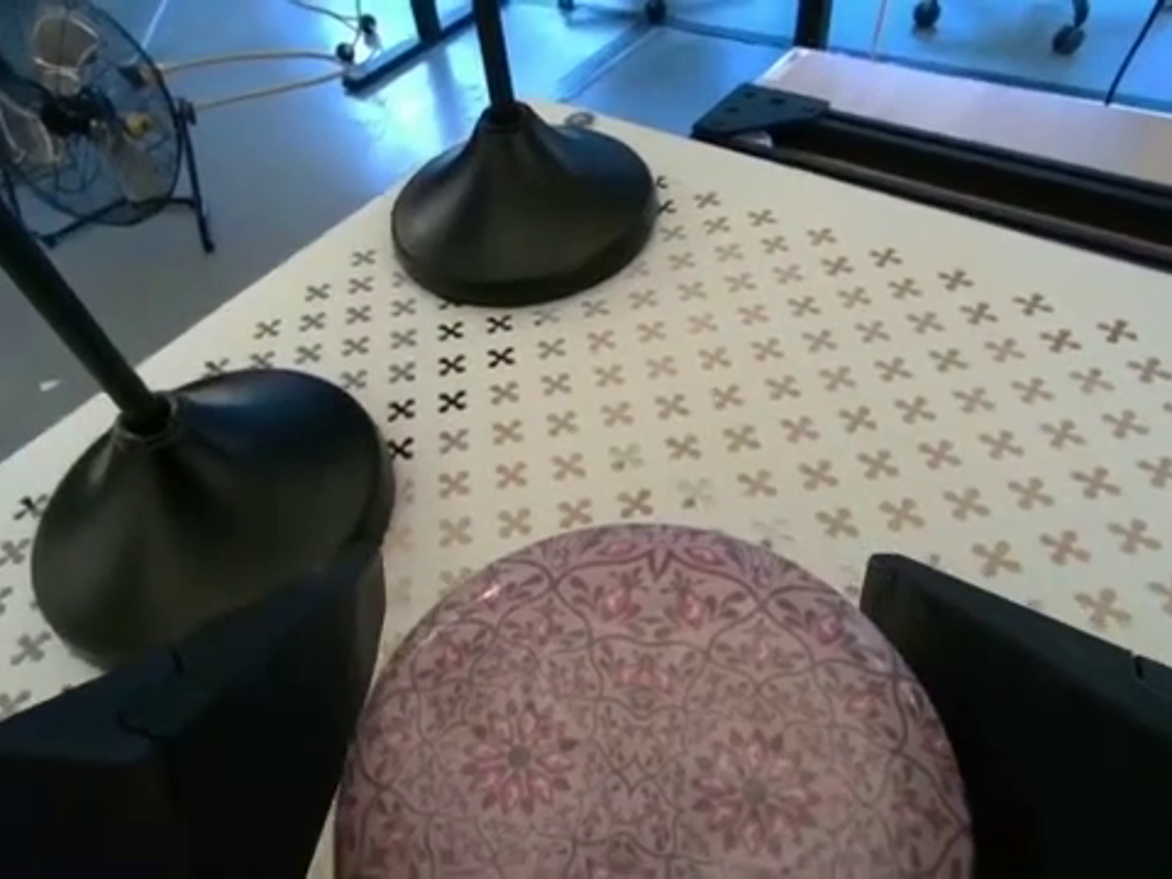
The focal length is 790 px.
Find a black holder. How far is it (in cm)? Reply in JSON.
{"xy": [526, 211], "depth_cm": 18.4}
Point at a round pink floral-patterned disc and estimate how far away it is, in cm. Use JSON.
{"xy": [650, 716], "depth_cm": 7.8}
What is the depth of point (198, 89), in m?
2.691
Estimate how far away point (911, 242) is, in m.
0.180
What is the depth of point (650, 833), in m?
0.072
